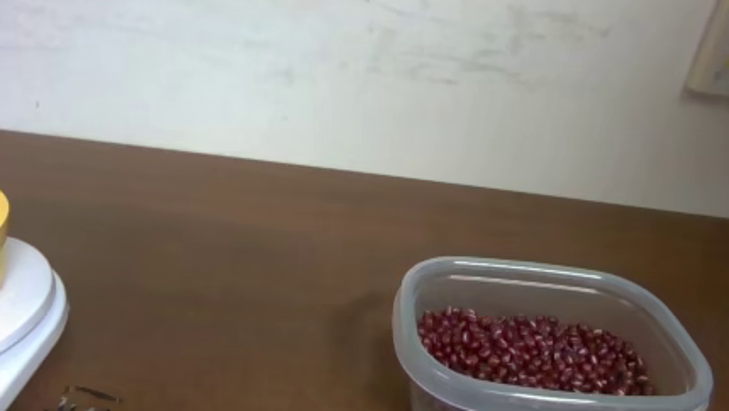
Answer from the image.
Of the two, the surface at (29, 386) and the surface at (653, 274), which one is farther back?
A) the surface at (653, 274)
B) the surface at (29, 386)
A
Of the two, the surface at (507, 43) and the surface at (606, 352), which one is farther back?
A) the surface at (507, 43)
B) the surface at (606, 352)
A
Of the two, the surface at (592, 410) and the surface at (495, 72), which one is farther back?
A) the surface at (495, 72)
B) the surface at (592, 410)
A
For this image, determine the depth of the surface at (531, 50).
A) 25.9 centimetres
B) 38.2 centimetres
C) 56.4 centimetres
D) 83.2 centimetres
C
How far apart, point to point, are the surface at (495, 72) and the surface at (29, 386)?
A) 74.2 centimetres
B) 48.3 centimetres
B
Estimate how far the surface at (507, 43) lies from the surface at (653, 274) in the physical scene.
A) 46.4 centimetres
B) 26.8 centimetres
B
